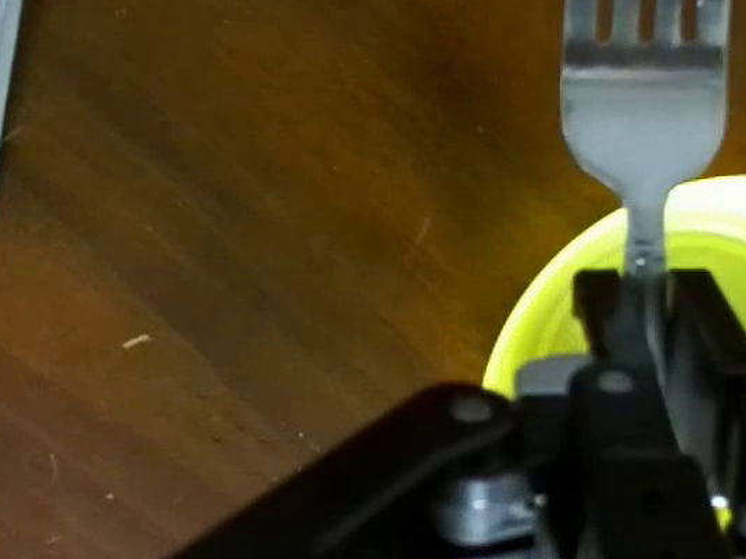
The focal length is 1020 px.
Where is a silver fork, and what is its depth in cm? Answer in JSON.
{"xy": [644, 110], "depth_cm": 16.9}
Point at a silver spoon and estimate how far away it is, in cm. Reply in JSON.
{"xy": [6, 20], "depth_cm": 25.1}
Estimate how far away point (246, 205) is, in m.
0.263
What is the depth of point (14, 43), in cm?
25.3
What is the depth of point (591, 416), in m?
0.119
